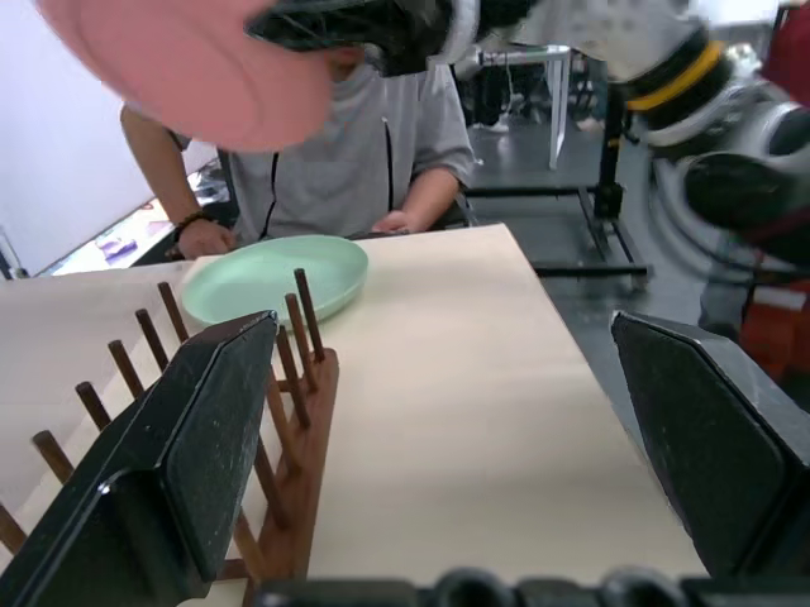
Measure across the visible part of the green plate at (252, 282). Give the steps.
Physical size ≈ 19.3 cm
Edges: (182, 282), (365, 282)
Size in the image = 365 − 182 = 183 px
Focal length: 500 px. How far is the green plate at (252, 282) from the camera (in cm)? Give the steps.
Depth = focal length × physical size ÷ size in the image = 500 × 19.3 ÷ 183 = 52.7 cm
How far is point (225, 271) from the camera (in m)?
0.552
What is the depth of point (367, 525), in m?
0.279
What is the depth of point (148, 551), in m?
0.061
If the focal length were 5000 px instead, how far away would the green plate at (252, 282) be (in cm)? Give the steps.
Depth = focal length × physical size ÷ size in the image = 5000 × 19.3 ÷ 183 = 527.3 cm
